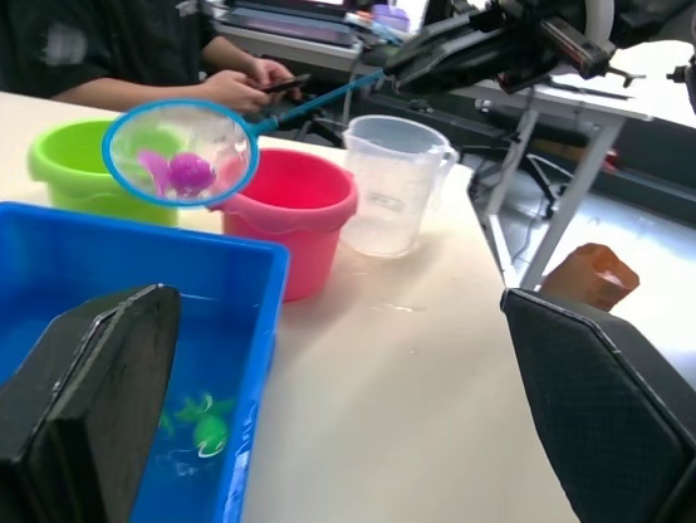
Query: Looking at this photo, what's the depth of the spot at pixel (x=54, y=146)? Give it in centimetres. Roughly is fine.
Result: 36cm.
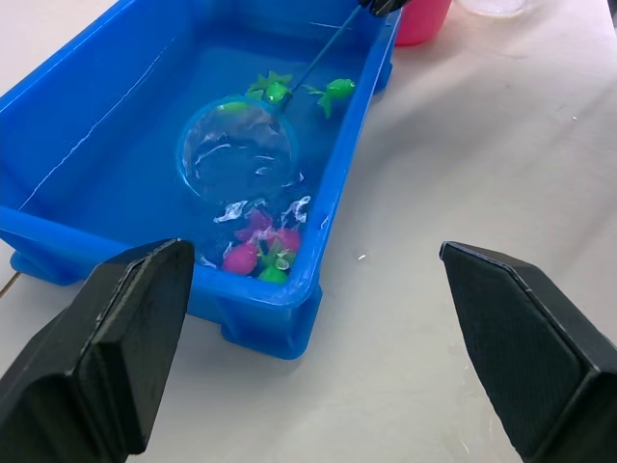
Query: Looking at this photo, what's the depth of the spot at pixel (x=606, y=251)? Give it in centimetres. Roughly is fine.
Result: 25cm.
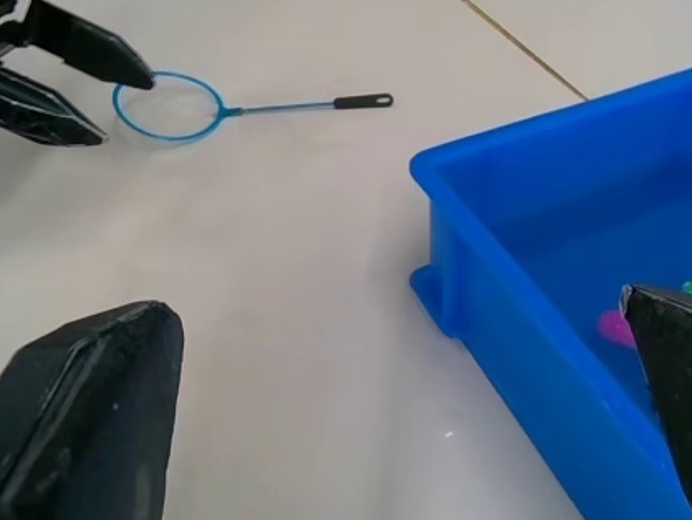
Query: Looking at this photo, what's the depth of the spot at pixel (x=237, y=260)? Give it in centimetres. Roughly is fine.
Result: 35cm.
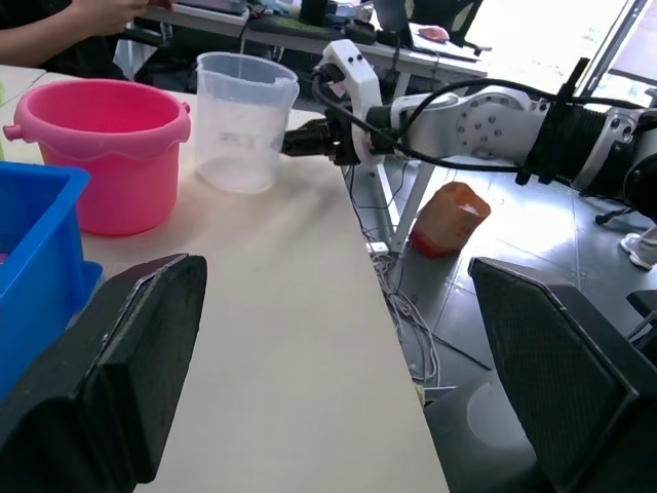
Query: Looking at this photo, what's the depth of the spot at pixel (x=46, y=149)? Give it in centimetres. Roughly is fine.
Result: 25cm.
